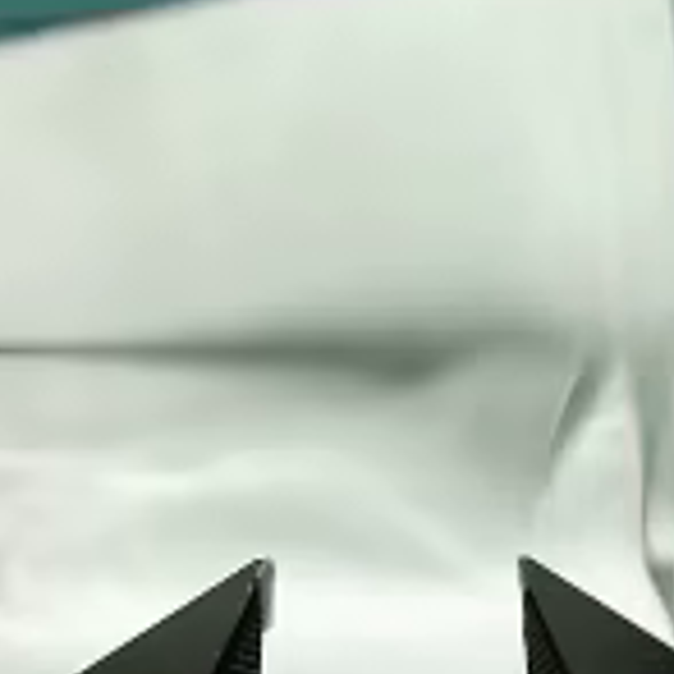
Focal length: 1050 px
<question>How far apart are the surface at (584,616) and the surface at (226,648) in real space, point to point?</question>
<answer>Around 1.9 inches, point to point.</answer>
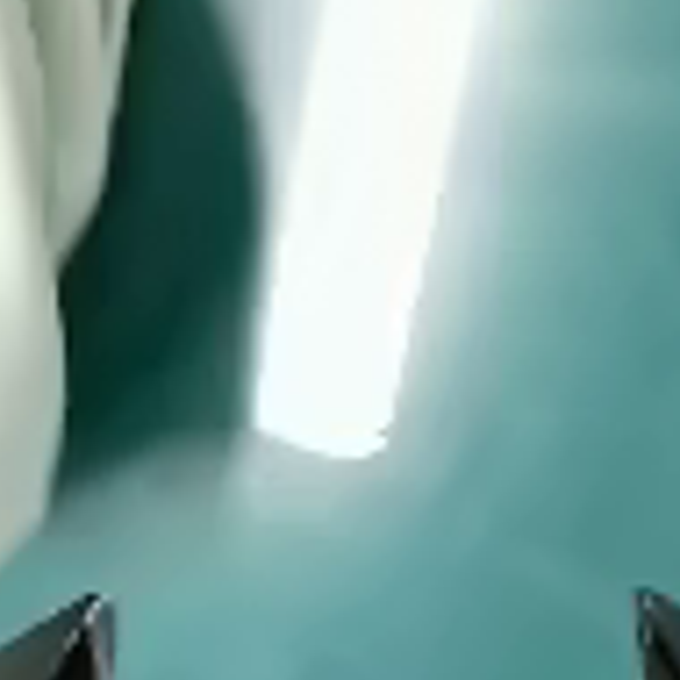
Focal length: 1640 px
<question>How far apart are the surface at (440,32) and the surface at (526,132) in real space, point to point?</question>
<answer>Around 0.8 inches, point to point.</answer>
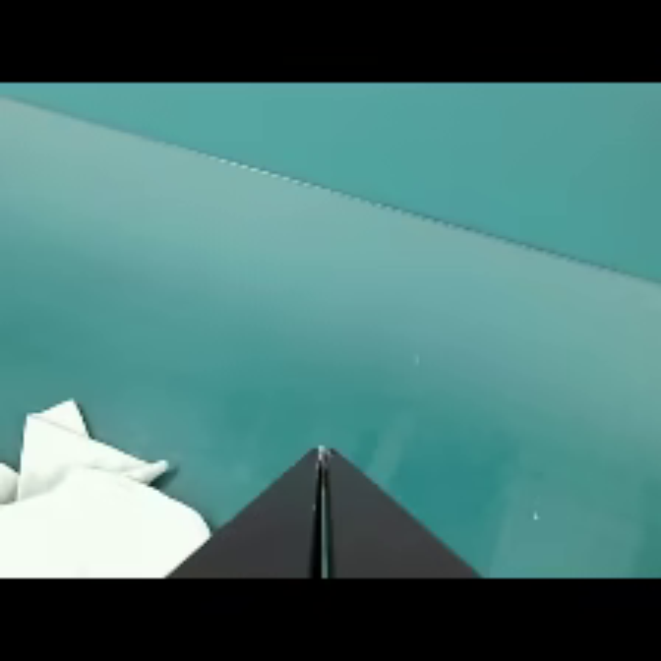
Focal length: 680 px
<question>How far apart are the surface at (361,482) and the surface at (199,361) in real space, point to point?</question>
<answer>Around 18.2 inches, point to point.</answer>
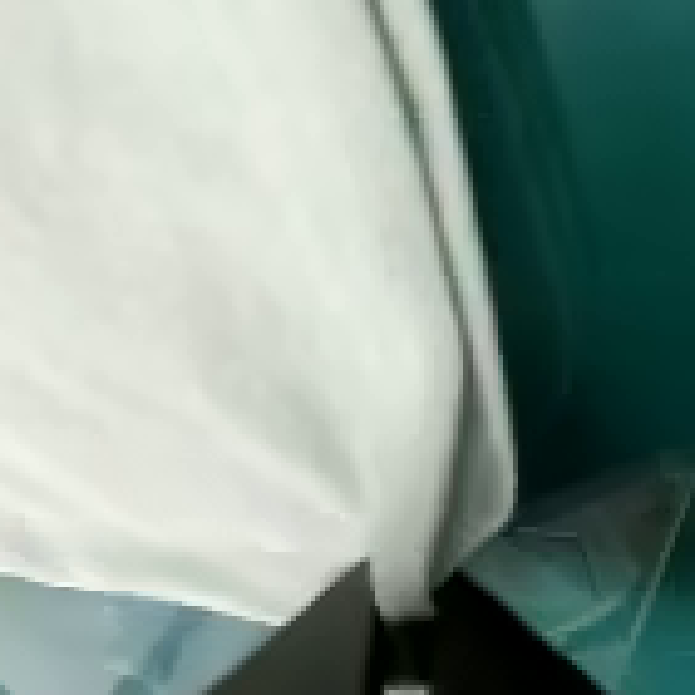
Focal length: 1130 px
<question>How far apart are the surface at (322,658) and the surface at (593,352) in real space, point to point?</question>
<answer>Around 2.0 inches, point to point.</answer>
